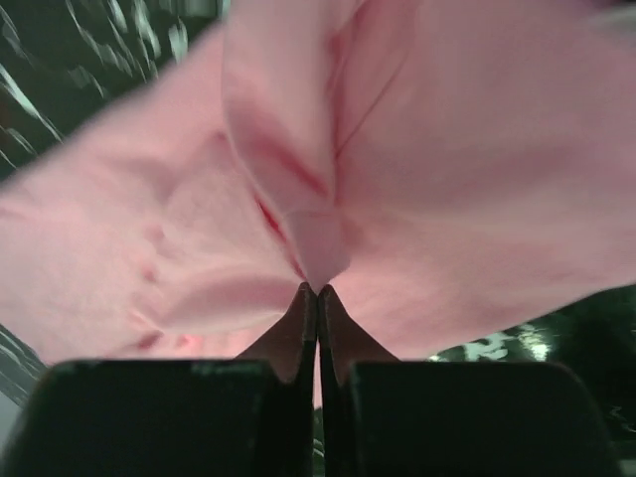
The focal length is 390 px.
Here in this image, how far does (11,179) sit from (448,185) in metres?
0.31

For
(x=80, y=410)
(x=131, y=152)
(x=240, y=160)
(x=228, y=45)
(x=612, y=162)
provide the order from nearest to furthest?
(x=80, y=410) < (x=612, y=162) < (x=228, y=45) < (x=240, y=160) < (x=131, y=152)

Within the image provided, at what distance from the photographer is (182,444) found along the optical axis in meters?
0.03

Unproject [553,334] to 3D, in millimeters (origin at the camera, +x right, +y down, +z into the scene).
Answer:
(106, 42, 176)

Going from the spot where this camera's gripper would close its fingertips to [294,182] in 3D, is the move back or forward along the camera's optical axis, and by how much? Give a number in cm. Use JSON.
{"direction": "forward", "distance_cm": 2.4}

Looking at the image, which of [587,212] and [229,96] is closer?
[587,212]

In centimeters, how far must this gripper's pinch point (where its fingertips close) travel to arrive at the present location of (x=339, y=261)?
4.0

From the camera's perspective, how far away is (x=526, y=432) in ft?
0.10

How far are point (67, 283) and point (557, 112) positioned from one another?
377 millimetres

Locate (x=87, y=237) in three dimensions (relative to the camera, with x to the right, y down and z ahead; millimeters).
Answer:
(-171, -4, 281)

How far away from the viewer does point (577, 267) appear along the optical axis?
151 mm

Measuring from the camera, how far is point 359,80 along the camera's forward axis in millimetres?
145

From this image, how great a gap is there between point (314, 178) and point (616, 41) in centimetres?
11.1

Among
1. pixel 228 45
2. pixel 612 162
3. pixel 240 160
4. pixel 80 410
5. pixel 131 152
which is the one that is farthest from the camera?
pixel 131 152

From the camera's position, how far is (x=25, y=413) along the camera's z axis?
33 millimetres

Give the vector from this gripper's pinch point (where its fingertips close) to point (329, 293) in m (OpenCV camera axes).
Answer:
(0.004, -0.002, -0.017)

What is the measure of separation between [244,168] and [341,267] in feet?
0.21

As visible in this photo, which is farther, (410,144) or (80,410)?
(410,144)

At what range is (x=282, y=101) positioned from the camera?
15.7 centimetres

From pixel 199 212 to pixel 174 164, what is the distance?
0.092 ft

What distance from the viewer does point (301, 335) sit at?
9.5 cm

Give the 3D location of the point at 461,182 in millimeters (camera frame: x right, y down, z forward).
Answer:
(54, -23, 150)

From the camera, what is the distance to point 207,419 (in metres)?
0.03

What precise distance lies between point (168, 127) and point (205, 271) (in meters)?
0.09

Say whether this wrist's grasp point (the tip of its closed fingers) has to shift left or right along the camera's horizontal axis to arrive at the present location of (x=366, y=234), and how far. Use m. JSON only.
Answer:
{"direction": "right", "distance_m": 0.022}

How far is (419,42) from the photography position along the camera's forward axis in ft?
0.43

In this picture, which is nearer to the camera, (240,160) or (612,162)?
(612,162)
